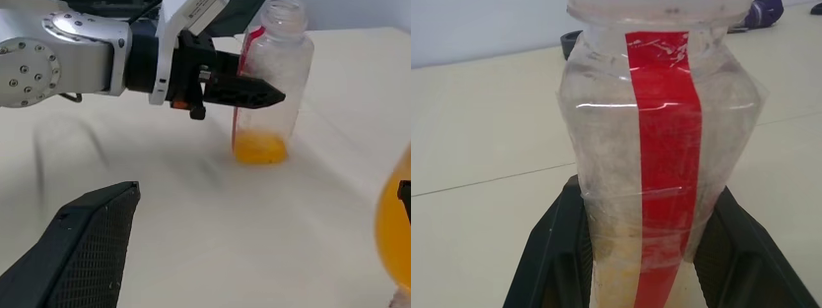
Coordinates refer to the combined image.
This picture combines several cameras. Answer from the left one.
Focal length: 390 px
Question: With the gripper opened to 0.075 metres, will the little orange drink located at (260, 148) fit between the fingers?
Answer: yes

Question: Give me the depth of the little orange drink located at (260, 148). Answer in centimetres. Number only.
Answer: 39.5

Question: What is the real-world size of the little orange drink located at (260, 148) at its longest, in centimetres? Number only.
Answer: 5.7

